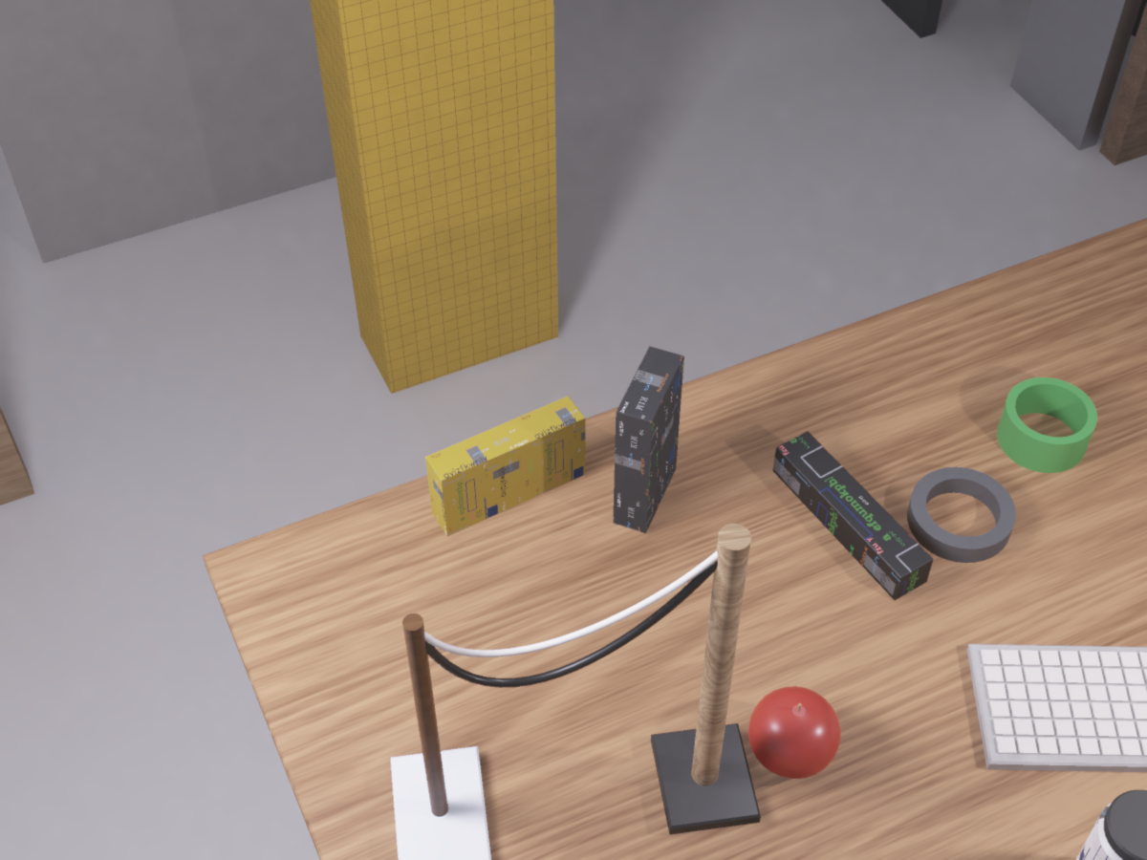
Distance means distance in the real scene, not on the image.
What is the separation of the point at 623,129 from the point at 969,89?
0.82 metres

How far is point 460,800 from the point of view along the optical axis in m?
1.41

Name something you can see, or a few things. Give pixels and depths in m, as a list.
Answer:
- box (852, 515): 1.583 m

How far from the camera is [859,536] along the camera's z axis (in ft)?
5.15

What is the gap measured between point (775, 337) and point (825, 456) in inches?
59.22

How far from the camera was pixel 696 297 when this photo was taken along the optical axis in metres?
3.19

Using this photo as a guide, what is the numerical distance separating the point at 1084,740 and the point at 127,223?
2426mm

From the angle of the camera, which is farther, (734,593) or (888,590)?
(888,590)

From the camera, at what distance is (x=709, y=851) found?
138.9cm

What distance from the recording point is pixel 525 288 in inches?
116.97

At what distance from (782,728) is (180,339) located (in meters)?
2.03

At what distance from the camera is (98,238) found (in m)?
3.28

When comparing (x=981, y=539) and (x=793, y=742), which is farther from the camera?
(x=981, y=539)

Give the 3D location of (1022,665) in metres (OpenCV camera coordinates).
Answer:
(0.430, 0.226, 1.498)

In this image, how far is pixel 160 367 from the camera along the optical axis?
10.068 ft

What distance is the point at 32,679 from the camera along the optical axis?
8.543 ft

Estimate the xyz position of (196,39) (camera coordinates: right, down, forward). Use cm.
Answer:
(-73.6, -76.2, 304.7)

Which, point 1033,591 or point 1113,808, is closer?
point 1113,808
